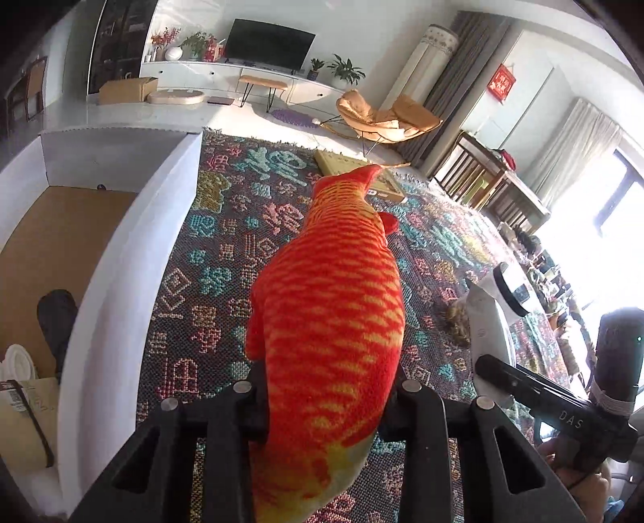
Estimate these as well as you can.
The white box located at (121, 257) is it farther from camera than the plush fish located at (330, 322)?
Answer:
yes
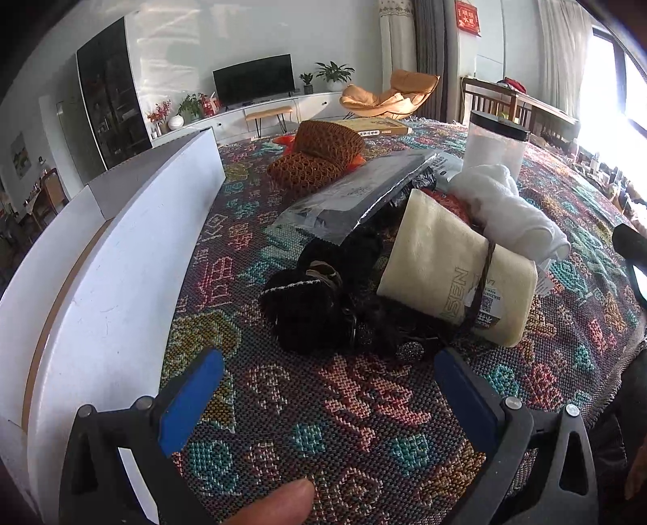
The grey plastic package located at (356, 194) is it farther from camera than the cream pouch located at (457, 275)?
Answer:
yes
